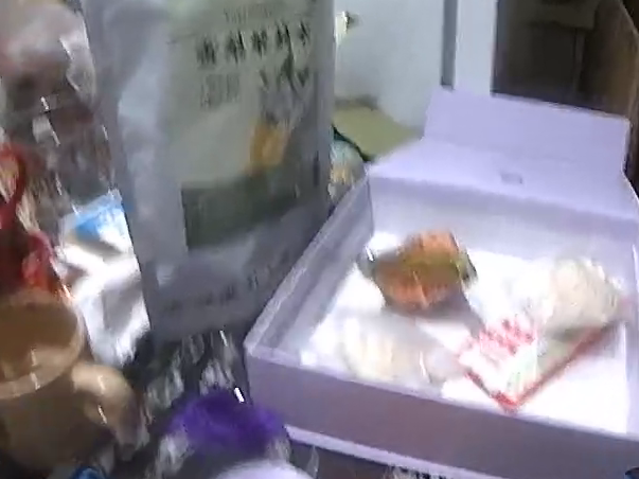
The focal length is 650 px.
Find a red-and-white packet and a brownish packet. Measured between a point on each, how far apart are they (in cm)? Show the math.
Red-and-white packet: pixel (514, 358), depth ≈ 40.0 cm
Brownish packet: pixel (424, 268), depth ≈ 41.5 cm
Gap in the image plane ≈ 8.0 cm
Depth gap = 41.5 - 40.0 = 1.5 cm
Straight-line distance = sqrt(gap in the image plane^2 + depth gap^2) = sqrt(8.0^2 + 1.5^2) = 8.1 cm
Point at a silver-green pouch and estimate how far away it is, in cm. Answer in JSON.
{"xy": [226, 119], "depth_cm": 37.8}
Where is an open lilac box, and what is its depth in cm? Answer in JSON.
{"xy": [438, 426], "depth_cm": 32.3}
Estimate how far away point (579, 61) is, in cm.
124.1
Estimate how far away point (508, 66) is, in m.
0.71
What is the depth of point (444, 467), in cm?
34.1
